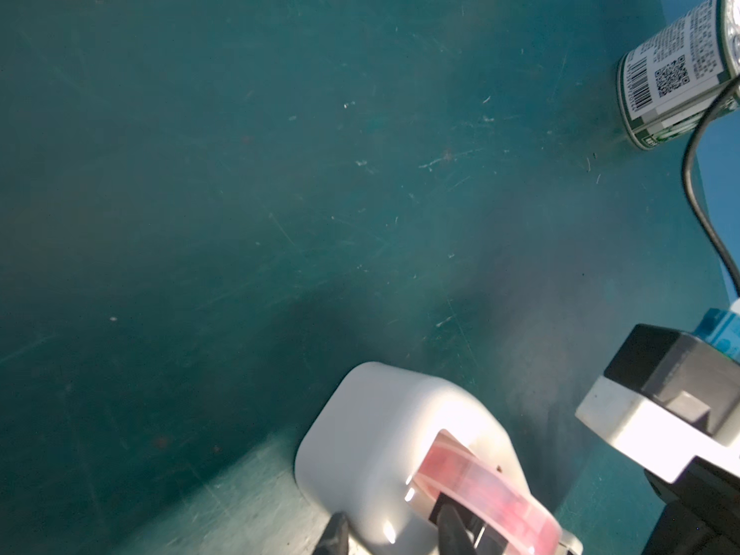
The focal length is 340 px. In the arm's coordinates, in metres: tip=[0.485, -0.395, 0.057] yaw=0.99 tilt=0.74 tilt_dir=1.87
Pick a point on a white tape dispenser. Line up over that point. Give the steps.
White tape dispenser: at (386, 424)
Going straight down, the gripper lands at: (395, 496)
Error right in the image ≈ 0.000 m
Error up in the image ≈ 0.018 m
Image right, in the arm's axes = (cos(yaw), sin(yaw)) = (cos(0.99), sin(0.99)) = (0.549, 0.836)
Image up, in the arm's axes = (-sin(yaw), cos(yaw)) = (-0.836, 0.549)
Move = error right × image right + error up × image up = 0.000 × (0.549, 0.836) + 0.018 × (-0.836, 0.549) = (-0.015, 0.010) m
Goal = tip + move = (0.485, -0.395) + (-0.015, 0.010) = (0.470, -0.385) m
Distance to move = √((-0.015)² + 0.010²) = 0.018 m
Lined up already (within 0.02 m)? 0.018 < 0.02, so yes
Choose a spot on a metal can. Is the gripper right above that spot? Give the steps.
Metal can: at (687, 73)
Going straight down, the gripper lands at: (395, 496)
Error right in the image ≈ 0.219 m
Error up in the image ≈ 0.201 m
Image right, in the arm's axes = (cos(yaw), sin(yaw)) = (cos(0.99), sin(0.99)) = (0.549, 0.836)
Image up, in the arm's axes = (-sin(yaw), cos(yaw)) = (-0.836, 0.549)
Move = error right × image right + error up × image up = 0.219 × (0.549, 0.836) + 0.201 × (-0.836, 0.549) = (-0.048, 0.293) m
Goal = tip + move = (0.485, -0.395) + (-0.048, 0.293) = (0.437, -0.102) m
Distance to move = √((-0.048)² + 0.293²) = 0.297 m
Lined up (within 0.02 m)? 0.297 ≥ 0.02, so no
